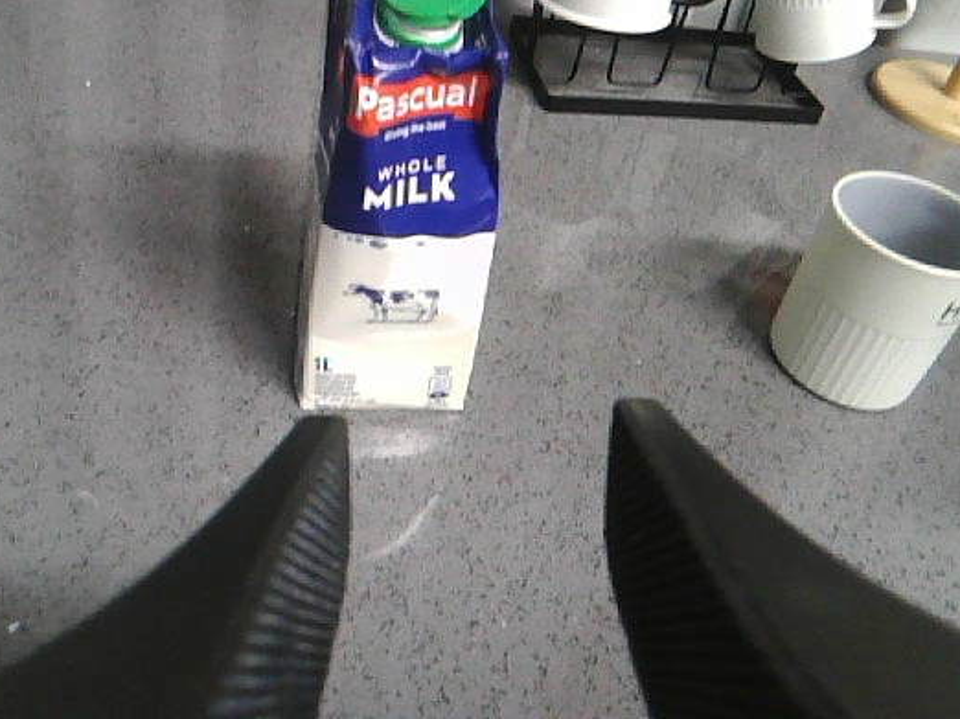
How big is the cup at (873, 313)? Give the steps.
Actual size ≈ 12.2 cm
Endpoints: (831, 399), (938, 185)
Apparent size = √((938 − 831)² + (399 − 185)²) = 239 px
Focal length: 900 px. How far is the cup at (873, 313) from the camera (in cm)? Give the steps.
Depth = focal length × actual size ÷ apparent size = 900 × 12.2 ÷ 239 = 45.9 cm
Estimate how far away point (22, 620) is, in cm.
31.1
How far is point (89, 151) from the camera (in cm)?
52.2
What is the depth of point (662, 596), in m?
0.092
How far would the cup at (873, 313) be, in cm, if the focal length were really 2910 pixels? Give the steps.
Depth = focal length × actual size ÷ apparent size = 2910 × 12.2 ÷ 239 = 148.5 cm
